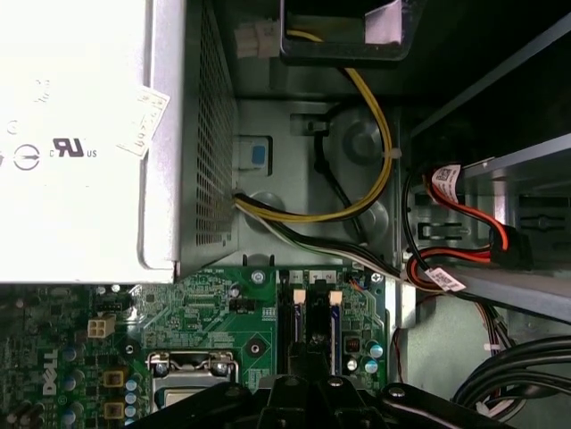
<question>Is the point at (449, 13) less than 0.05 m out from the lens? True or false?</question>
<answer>false</answer>
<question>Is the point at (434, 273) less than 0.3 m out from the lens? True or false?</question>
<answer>true</answer>
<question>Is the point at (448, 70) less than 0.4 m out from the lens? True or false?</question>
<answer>true</answer>
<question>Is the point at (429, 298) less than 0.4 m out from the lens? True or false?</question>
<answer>true</answer>
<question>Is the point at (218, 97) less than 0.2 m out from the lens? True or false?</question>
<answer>true</answer>
